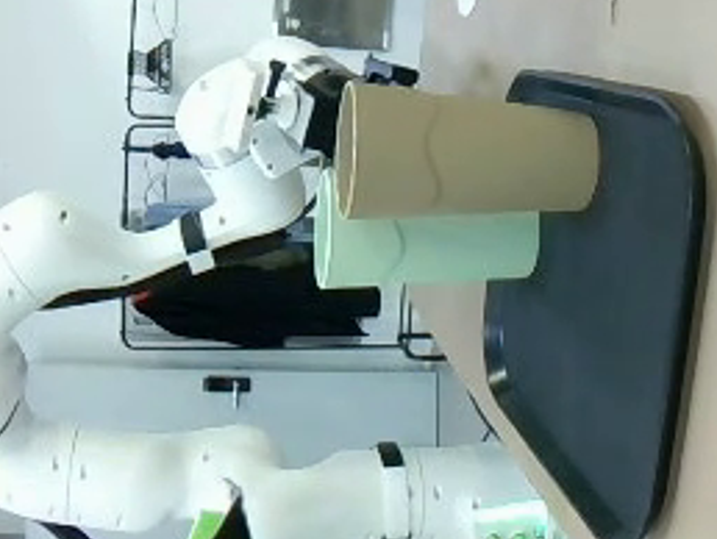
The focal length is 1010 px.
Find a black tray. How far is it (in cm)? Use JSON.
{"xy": [587, 337], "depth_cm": 63.5}
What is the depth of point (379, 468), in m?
1.074
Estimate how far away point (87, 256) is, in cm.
100.5
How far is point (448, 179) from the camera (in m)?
0.598
